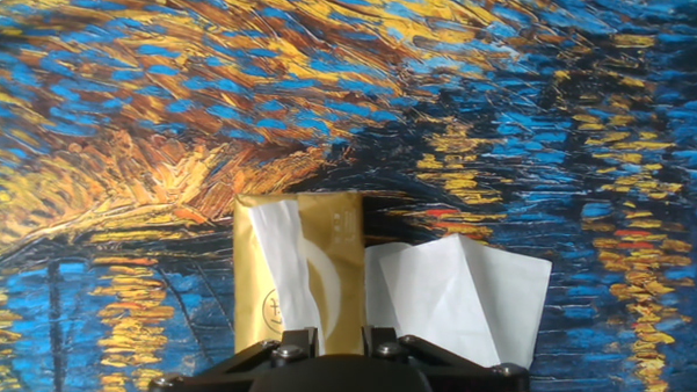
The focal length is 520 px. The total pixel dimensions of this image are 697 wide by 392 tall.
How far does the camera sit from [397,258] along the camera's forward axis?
15.29 inches

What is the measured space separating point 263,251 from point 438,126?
186 mm

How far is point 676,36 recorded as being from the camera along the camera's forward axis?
15.98 inches

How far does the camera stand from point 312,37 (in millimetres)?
410

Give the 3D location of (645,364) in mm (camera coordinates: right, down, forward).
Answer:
(221, 126, 393)

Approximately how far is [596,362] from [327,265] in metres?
0.220

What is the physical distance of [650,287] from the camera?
396 mm

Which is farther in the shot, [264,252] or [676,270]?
[676,270]

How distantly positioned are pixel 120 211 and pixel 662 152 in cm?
41.7

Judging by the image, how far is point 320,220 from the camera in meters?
0.342

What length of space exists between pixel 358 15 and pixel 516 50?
126 mm

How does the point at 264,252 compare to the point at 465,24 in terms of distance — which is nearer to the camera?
the point at 264,252

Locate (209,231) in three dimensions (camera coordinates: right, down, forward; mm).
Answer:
(-106, 27, 401)

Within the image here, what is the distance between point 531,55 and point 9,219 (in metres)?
0.421

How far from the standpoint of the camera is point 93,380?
39.6 cm

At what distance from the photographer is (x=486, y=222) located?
15.70 inches

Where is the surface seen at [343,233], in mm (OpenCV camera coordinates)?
(-3, 25, 349)

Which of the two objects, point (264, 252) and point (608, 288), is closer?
point (264, 252)

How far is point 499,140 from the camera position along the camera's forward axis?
0.402 metres

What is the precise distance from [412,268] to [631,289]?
16.7cm

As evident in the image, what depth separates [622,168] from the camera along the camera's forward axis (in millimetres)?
401
